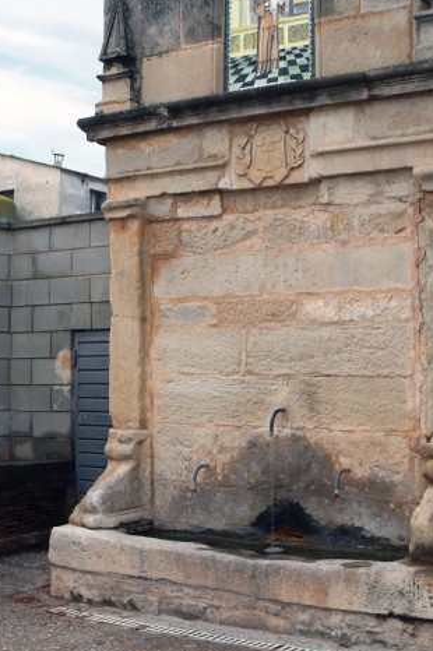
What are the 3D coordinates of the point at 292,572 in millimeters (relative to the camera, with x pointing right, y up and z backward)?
(473, -1532, -5842)

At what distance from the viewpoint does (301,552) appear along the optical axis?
642 centimetres

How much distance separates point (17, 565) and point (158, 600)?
2.34 meters

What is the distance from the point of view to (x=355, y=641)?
18.4ft

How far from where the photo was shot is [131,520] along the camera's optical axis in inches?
283

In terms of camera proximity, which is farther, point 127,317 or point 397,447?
point 127,317

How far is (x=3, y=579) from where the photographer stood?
7.82 m

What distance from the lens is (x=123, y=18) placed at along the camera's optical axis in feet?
25.2

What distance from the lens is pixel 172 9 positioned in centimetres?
748

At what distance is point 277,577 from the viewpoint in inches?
232

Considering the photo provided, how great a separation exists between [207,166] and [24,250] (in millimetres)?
3629

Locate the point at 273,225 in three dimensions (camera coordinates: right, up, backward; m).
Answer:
(0.41, 0.73, -6.91)

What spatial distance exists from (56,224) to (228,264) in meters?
3.31

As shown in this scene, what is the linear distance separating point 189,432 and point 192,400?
25 centimetres

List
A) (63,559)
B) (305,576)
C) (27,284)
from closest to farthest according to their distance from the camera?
1. (305,576)
2. (63,559)
3. (27,284)

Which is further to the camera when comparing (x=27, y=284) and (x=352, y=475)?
(x=27, y=284)

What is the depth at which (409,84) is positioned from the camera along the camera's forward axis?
20.1 ft

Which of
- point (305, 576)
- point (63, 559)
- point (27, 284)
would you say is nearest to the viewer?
point (305, 576)

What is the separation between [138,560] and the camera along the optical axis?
259 inches

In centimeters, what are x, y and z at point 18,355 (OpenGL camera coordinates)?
(-208, -32, -1013)

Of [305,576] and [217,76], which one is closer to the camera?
[305,576]

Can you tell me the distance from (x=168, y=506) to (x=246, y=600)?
1.41 meters

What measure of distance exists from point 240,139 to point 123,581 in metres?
3.29
